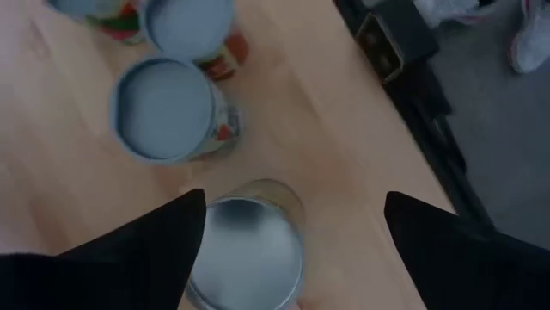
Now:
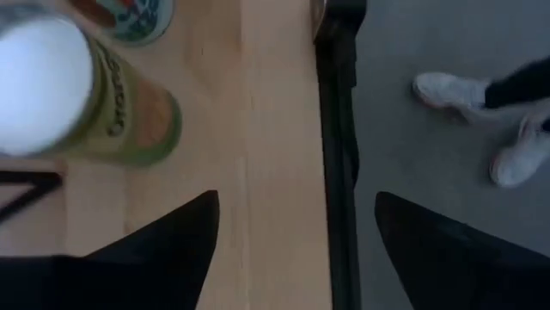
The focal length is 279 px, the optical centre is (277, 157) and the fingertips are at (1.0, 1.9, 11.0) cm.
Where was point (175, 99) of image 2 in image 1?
[283, 182]
